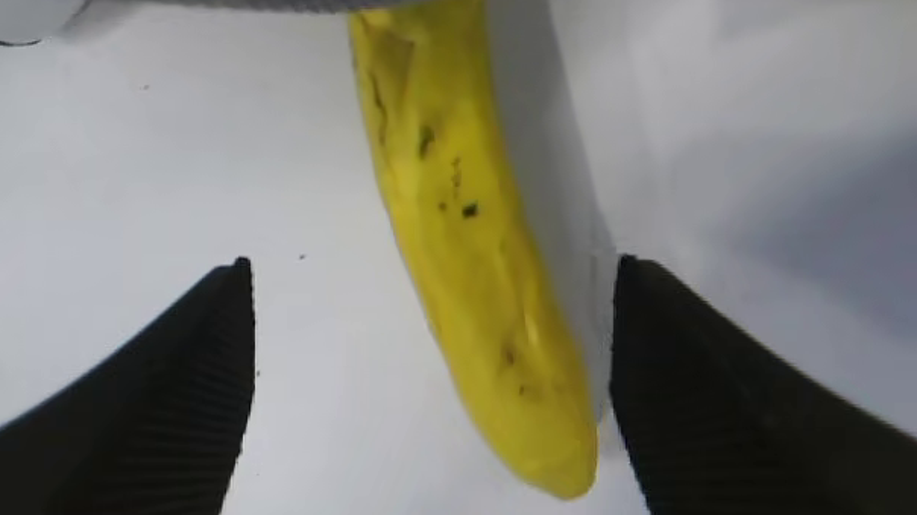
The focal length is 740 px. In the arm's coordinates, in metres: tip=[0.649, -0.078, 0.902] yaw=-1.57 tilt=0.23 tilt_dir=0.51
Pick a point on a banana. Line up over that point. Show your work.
Banana: pixel (447, 169)
Going straight down, the gripper lands at: (449, 218)
Error right in the image ≈ 0.000 m
Error up in the image ≈ 0.012 m
Image right, in the arm's axes = (cos(yaw), sin(yaw)) = (cos(-1.57), sin(-1.57)) = (0.001, -1.000)
Image up, in the arm's axes = (-sin(yaw), cos(yaw)) = (1.000, 0.001)
Move = error right × image right + error up × image up = 0.000 × (0.001, -1.000) + 0.012 × (1.000, 0.001) = (0.012, 0.000) m
New position = tip + move = (0.649, -0.078) + (0.012, 0.000) = (0.661, -0.078) m
Distance to move = √(0.012² + 0.000²) = 0.012 m
Lined up before the move (within 0.02 m)? 0.012 < 0.02, so yes
